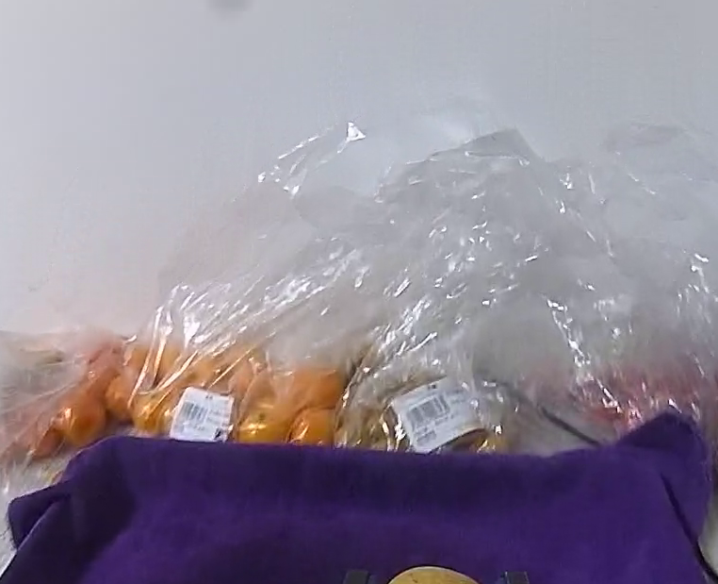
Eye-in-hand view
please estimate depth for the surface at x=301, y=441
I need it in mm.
Somewhere near 337 mm.
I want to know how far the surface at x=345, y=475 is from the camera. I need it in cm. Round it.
It's about 30 cm away.
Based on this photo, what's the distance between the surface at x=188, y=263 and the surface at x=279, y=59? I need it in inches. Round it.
Looks like 6 in.
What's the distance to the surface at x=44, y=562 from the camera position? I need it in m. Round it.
Looks like 0.27 m.
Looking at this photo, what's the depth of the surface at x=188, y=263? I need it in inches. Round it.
The surface at x=188, y=263 sits about 17 in away.
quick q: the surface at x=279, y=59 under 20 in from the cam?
Yes
